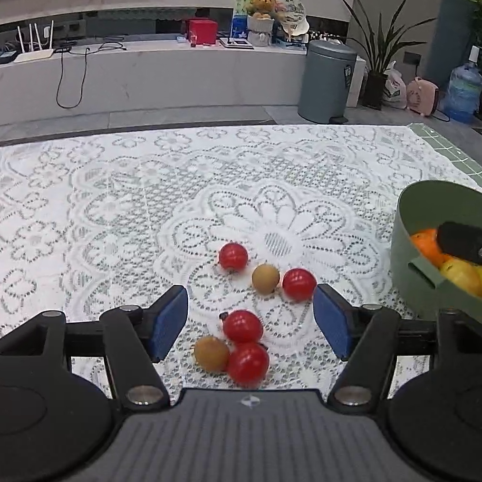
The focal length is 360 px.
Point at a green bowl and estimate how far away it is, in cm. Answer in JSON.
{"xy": [428, 204], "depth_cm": 38.4}
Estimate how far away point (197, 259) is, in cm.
35.2
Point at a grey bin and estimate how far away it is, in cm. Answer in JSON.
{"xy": [328, 71], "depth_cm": 160.5}
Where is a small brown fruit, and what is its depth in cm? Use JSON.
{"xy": [212, 352], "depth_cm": 24.9}
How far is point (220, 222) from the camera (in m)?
0.41
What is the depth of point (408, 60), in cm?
222.4
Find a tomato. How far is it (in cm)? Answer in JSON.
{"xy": [249, 361], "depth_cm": 24.3}
